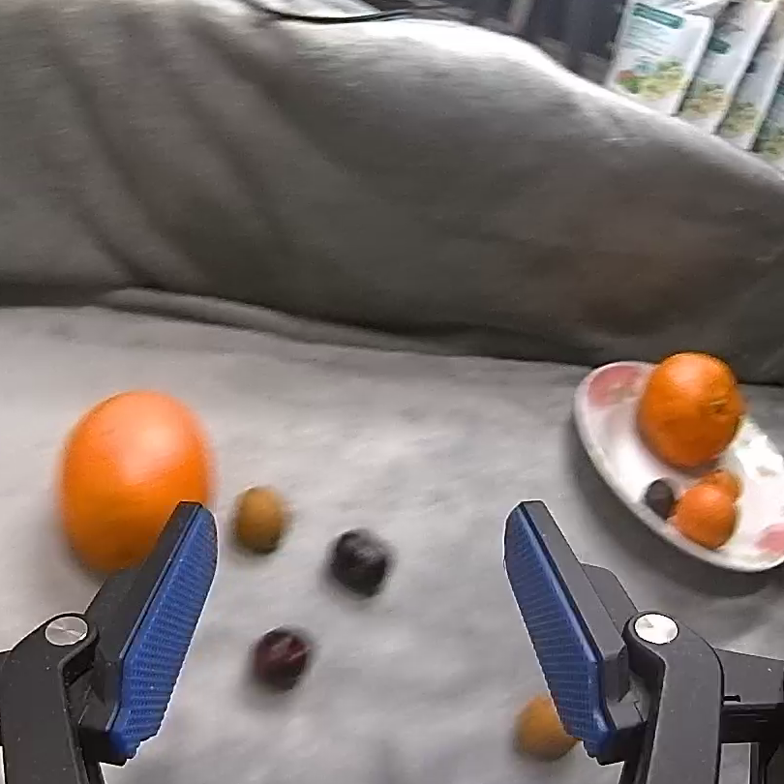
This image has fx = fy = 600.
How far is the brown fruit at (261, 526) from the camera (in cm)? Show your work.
Actual size ≈ 2.9 cm
Edges: (261, 487), (261, 555)
Size in the image = 555 - 487 = 68 px
Depth = focal length * actual size / size in the image = 600 * 2.9 / 68 = 25.6 cm
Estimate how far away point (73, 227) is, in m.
0.316
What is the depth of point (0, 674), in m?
0.067
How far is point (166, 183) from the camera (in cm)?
30.6
